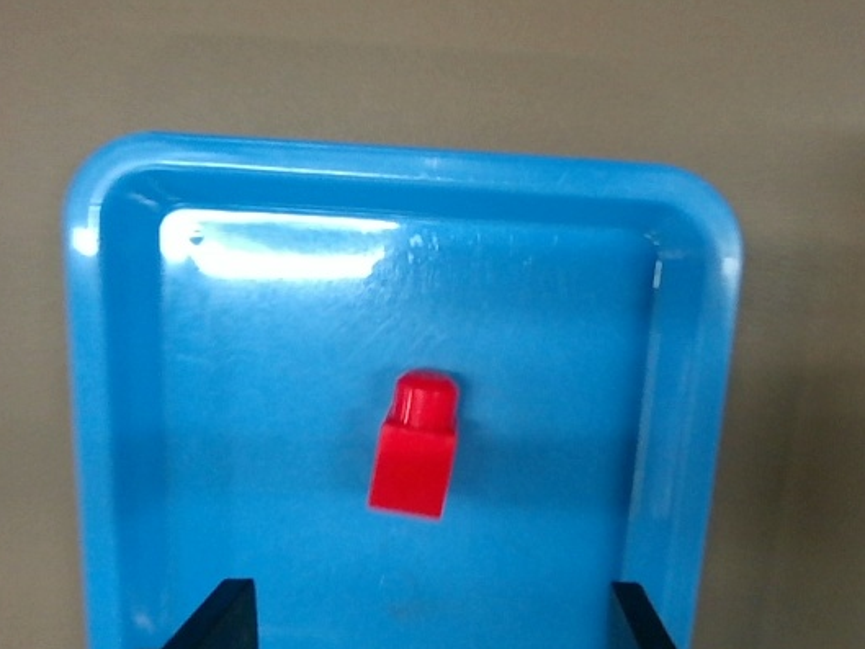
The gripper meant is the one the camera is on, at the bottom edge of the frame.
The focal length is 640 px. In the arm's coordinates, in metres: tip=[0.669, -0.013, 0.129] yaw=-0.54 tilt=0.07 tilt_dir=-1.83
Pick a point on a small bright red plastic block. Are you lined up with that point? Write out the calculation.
Small bright red plastic block: pixel (416, 447)
Spot straight below the gripper: (441, 497)
Offset right in the image ~ -0.010 m
Offset up in the image ~ 0.021 m
Image right, in the arm's axes = (cos(yaw), sin(yaw)) = (cos(-0.54), sin(-0.54)) = (0.858, -0.514)
Image up, in the arm's axes = (-sin(yaw), cos(yaw)) = (0.514, 0.858)
Move = offset right * image right + offset up * image up = -0.010 * (0.858, -0.514) + 0.021 * (0.514, 0.858) = (0.002, 0.023) m
New position = tip + move = (0.669, -0.013) + (0.002, 0.023) = (0.671, 0.010) m
Length of the move = sqrt(0.002**2 + 0.023**2) = 0.023 m
Lined up (within 0.02 m)? 0.023 >= 0.02, so no
